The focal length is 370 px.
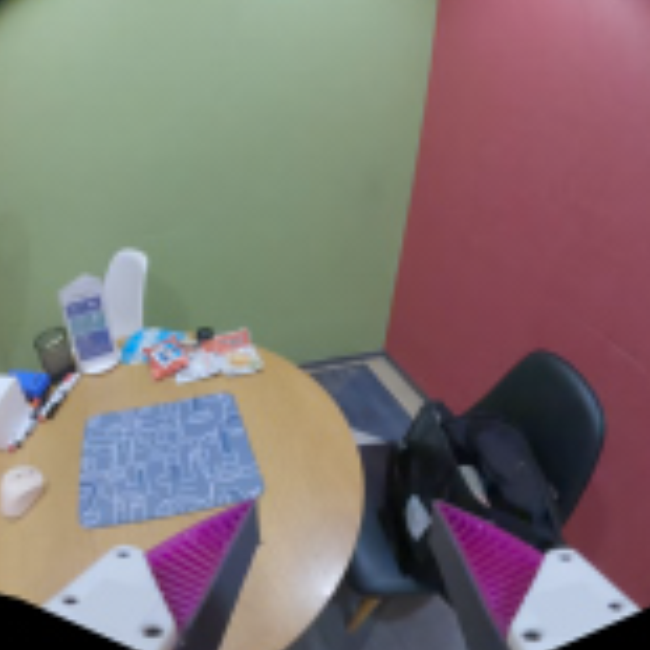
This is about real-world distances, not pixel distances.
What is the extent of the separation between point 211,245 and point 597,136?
1.52 m

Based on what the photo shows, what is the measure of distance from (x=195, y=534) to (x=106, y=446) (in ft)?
1.75

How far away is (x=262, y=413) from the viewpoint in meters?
0.64

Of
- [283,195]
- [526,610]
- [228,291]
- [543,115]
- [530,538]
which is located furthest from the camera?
[228,291]

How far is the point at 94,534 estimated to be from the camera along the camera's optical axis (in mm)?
373

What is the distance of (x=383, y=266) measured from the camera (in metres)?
1.89

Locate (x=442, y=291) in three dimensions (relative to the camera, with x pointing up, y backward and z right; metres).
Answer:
(0.165, -1.636, 0.538)

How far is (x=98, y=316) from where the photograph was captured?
664mm

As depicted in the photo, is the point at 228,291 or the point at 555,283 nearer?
the point at 555,283

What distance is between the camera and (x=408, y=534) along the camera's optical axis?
624 millimetres

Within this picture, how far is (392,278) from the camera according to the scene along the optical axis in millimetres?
1950

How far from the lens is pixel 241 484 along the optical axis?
1.616 ft

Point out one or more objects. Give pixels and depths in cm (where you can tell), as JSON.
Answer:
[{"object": "small pale mouse", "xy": [23, 488]}, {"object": "box", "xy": [85, 333], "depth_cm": 66.1}, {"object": "white jug", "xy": [127, 304], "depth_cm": 107.3}, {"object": "black office chair", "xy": [559, 408], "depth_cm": 69.8}, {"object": "round wooden table", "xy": [274, 534], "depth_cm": 42.6}]

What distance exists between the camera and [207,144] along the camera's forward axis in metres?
1.26

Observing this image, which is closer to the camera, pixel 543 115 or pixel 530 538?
pixel 530 538

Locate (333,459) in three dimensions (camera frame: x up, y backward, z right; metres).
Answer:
(-0.212, -0.558, 0.012)

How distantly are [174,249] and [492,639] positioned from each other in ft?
5.12

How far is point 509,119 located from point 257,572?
154.7 cm
